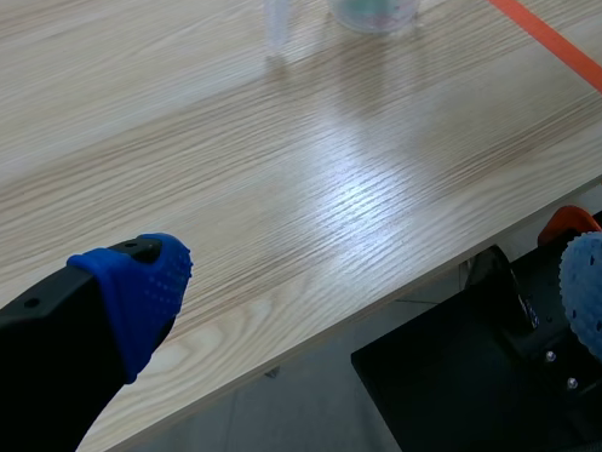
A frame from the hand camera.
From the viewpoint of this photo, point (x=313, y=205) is 30.4 cm away.
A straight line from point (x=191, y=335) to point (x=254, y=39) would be 24.6 cm long.
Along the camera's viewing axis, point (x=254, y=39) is 39.2 cm out.
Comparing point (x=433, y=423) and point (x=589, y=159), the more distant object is point (x=433, y=423).
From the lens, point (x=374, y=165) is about 31.5 cm away.
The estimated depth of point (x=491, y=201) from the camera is 29.2 cm.
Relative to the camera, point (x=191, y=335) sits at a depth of 26.9 cm.
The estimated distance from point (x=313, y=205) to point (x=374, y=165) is 5.1 cm.
